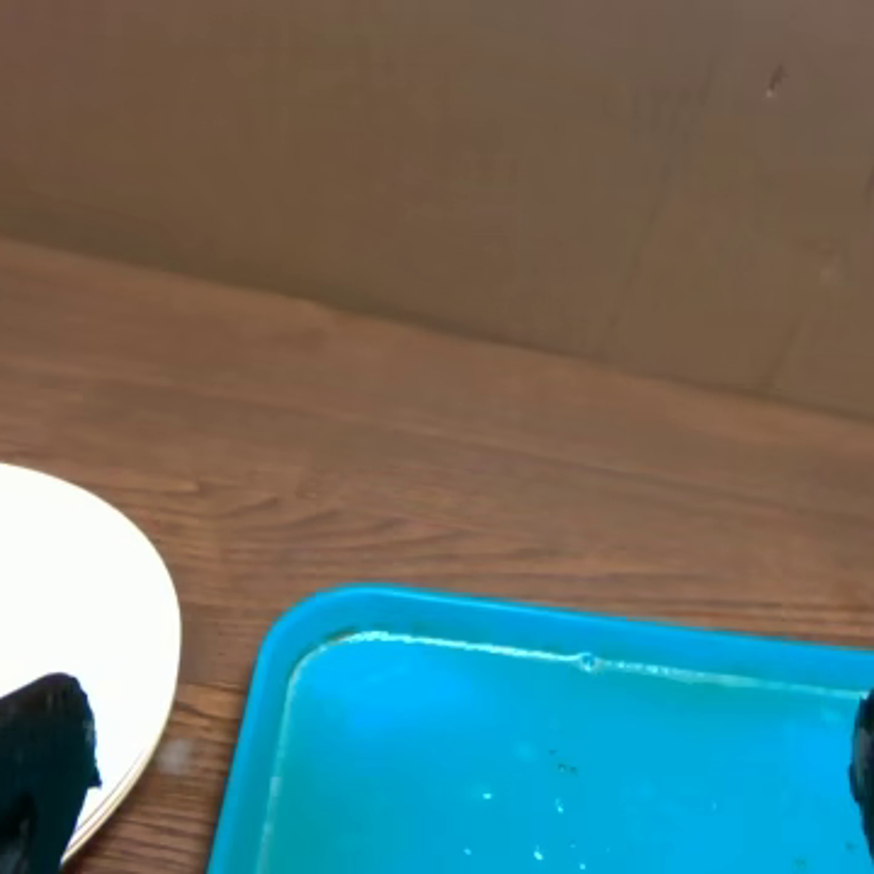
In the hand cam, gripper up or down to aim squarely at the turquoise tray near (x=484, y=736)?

Shift down, then it points at the turquoise tray near (x=484, y=736).

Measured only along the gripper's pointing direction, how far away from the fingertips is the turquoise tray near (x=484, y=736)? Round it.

Looks like 14 centimetres.

